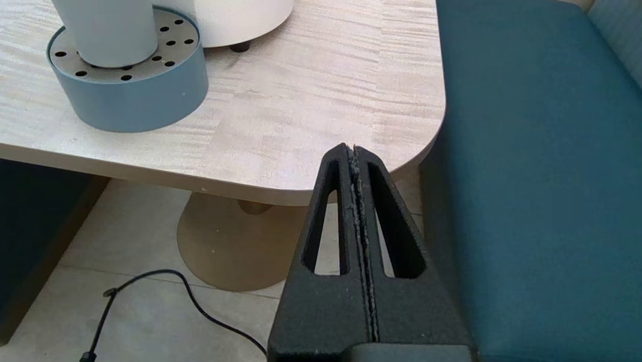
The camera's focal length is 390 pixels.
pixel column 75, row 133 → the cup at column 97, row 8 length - 10.7 centimetres
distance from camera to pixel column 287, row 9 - 41.8 centimetres
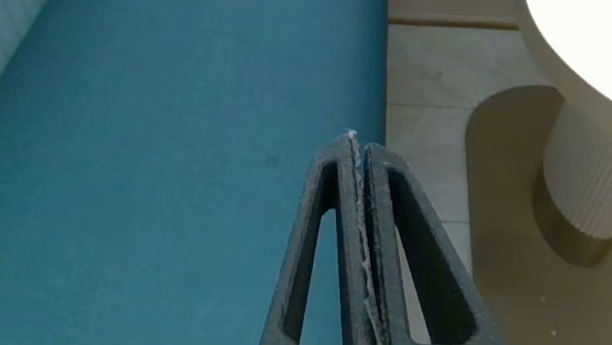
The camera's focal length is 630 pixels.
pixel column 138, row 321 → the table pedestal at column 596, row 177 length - 71.0 centimetres
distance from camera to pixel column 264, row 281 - 62.9 centimetres
